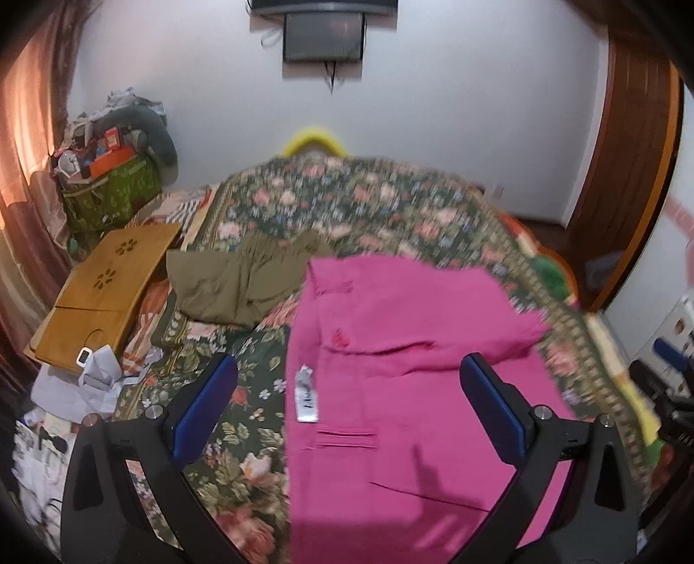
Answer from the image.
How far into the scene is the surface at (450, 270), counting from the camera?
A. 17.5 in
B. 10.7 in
A
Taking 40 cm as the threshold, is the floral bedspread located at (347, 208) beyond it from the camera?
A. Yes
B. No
A
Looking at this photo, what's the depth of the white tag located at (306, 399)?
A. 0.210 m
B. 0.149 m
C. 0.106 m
A
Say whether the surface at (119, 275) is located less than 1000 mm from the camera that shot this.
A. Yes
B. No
A
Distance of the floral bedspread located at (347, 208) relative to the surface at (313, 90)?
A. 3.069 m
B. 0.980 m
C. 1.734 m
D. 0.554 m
B
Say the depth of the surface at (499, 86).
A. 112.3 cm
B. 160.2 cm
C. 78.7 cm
A
